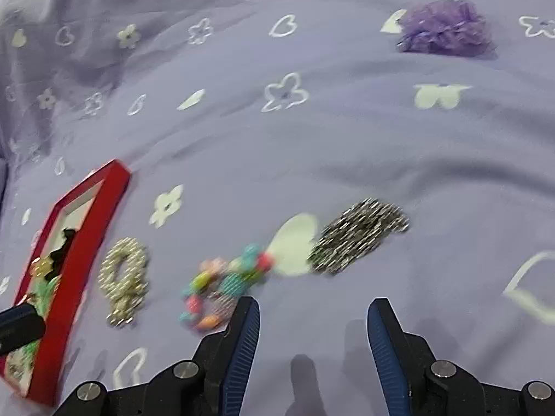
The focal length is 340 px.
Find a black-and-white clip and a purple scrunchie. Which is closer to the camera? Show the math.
Black-and-white clip: pixel (356, 236), depth: about 17.8 cm
Purple scrunchie: pixel (443, 28), depth: about 21.2 cm
Comparison: 17.8 < 21.2
Closer to the camera: black-and-white clip
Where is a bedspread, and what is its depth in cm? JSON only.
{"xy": [356, 128], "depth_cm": 21.8}
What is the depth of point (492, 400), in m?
0.068
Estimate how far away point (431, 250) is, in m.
0.153
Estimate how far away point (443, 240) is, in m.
0.152
